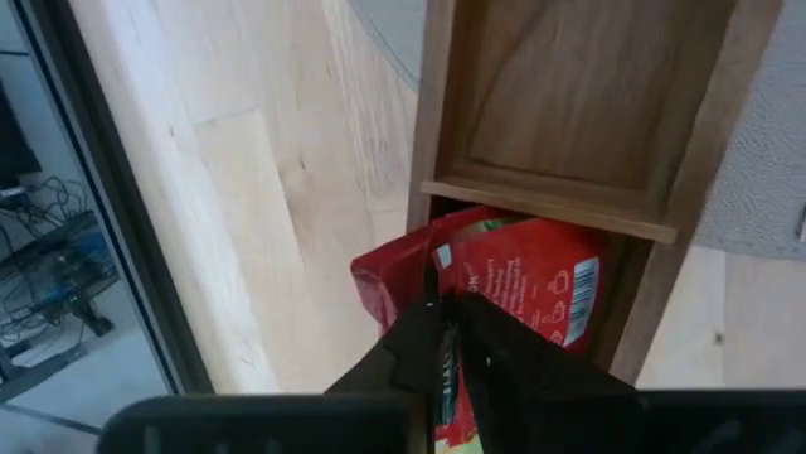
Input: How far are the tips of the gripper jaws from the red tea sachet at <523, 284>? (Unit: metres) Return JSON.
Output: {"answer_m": 0.024}
